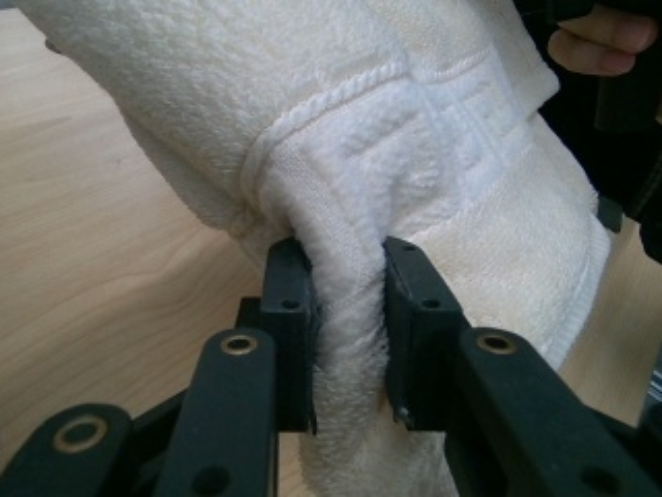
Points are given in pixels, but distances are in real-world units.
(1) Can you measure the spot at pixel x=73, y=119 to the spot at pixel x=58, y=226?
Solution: about 11.2 centimetres
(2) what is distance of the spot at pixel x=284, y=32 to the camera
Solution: about 8.5 centimetres
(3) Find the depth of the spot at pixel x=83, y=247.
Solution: about 24.8 centimetres
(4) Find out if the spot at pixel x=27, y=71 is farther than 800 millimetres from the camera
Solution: no
